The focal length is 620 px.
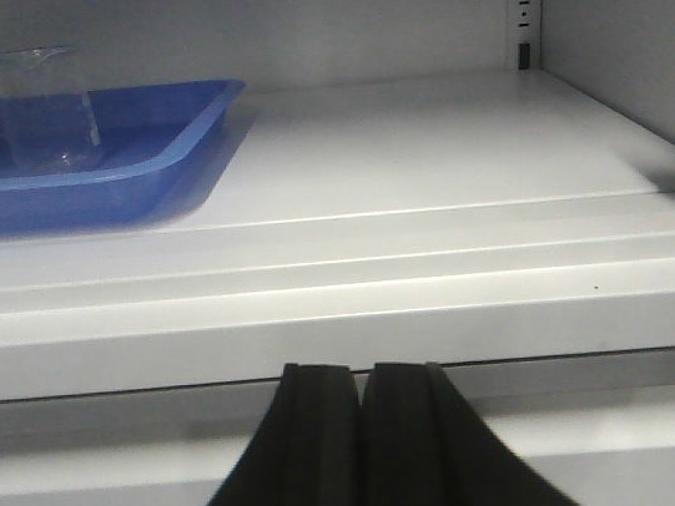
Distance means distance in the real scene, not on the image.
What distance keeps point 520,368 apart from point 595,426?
48 millimetres

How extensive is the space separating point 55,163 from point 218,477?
250mm

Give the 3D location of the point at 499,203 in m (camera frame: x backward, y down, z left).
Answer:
(-0.283, -0.023, -0.075)

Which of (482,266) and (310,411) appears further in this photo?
(482,266)

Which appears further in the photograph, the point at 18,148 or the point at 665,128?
the point at 18,148

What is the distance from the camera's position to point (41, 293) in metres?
0.250

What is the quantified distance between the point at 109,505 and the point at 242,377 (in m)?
0.089

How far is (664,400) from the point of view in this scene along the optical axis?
24.1 centimetres

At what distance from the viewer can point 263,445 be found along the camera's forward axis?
0.089 m

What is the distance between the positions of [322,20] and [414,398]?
0.557m

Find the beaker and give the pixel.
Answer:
(40, 107)

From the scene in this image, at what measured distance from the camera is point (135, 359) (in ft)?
0.750

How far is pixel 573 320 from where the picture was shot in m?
0.214

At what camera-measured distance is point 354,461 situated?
8.4 centimetres

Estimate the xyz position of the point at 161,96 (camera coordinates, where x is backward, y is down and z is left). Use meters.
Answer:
(-0.510, -0.128, 0.143)

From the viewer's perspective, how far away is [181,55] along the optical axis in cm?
61.3

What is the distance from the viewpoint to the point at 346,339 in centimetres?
21.9
